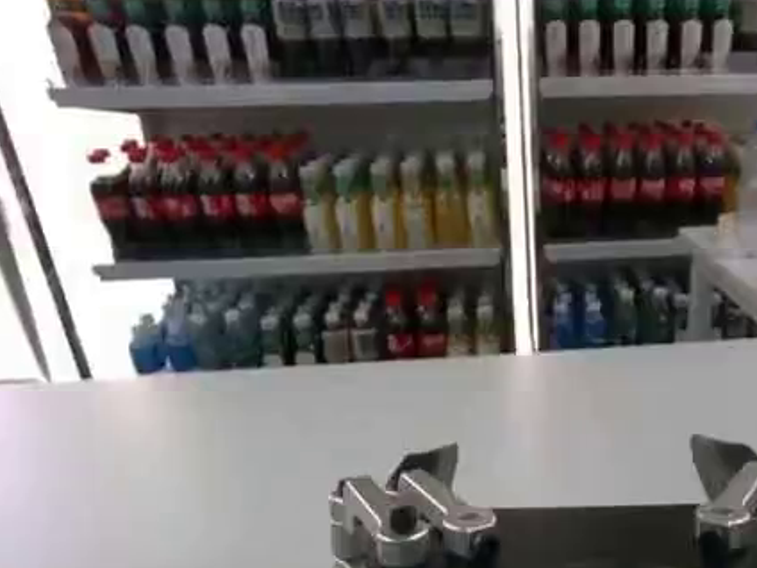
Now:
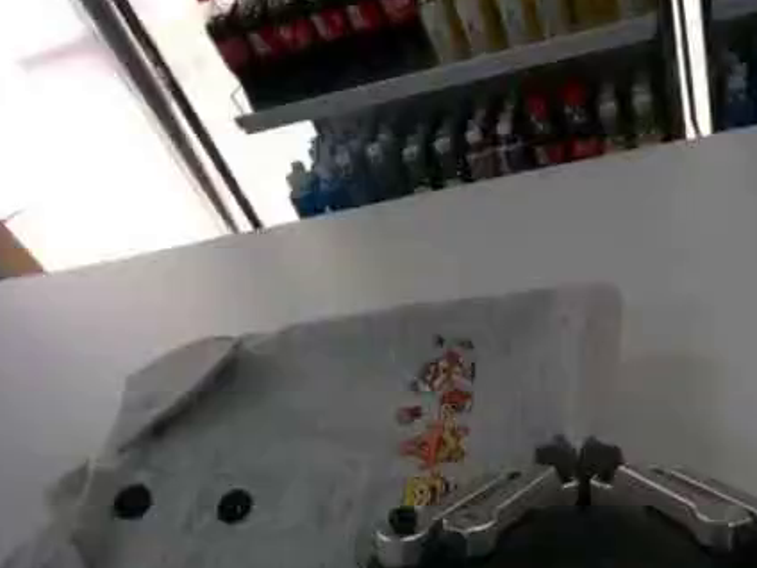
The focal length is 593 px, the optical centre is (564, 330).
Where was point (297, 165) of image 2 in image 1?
[146, 317]
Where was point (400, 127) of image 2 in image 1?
[263, 298]
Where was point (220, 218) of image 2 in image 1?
[34, 359]
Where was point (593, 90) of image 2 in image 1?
[444, 296]
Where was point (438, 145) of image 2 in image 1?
[297, 320]
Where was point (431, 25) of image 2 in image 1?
[311, 223]
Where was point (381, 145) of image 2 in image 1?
[240, 312]
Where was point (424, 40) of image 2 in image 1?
[302, 233]
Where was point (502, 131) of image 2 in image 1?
[359, 317]
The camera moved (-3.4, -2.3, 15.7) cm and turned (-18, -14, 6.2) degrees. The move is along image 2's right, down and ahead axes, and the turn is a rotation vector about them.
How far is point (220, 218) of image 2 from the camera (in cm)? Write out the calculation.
Same point in image 1: (34, 359)
Lens distortion: too large to triangulate
Depth by eye: about 212.7 cm
